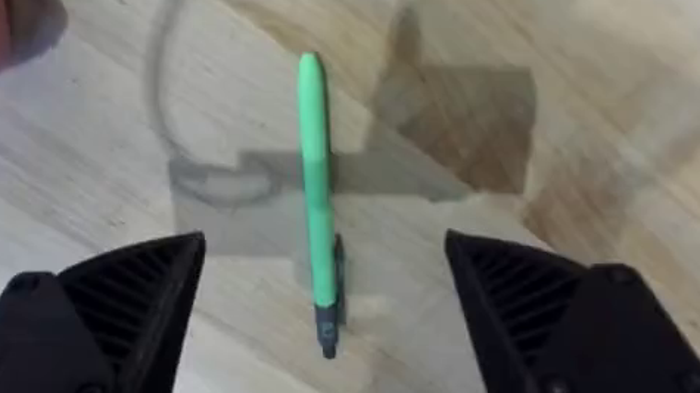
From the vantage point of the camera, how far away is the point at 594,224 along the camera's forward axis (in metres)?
0.229

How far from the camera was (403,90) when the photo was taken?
0.208 meters

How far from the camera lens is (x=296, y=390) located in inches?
11.14

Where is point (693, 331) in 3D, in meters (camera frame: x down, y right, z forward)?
(0.061, 0.154, 0.251)

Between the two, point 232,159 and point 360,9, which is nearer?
point 360,9

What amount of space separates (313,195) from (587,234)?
0.116 m

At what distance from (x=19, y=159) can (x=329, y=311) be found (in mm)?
153

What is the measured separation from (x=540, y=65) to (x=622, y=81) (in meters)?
0.030

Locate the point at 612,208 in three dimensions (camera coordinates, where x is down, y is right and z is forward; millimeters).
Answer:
(5, 106, 225)

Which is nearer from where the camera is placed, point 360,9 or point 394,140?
point 360,9

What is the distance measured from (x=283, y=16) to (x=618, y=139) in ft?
0.441

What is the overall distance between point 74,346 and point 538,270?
12.0 cm

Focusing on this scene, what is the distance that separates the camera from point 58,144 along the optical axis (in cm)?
22.5

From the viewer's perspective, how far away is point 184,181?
22.9 cm

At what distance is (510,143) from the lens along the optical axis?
0.215 metres

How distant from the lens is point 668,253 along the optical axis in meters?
0.234

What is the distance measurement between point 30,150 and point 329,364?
17.2 cm

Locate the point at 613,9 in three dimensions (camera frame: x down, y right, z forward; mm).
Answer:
(-64, 90, 192)

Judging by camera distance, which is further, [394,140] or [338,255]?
[338,255]

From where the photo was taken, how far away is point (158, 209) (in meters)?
0.237

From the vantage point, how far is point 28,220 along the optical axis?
0.798ft
